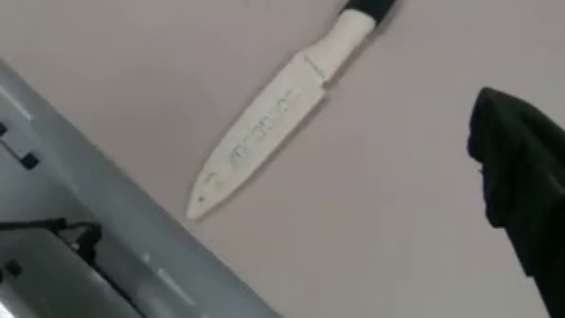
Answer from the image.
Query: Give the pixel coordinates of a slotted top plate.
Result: No slotted top plate in this image
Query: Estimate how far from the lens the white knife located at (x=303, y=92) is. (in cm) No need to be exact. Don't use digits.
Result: Thirty centimetres
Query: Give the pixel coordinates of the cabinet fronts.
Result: Cabinet fronts not found
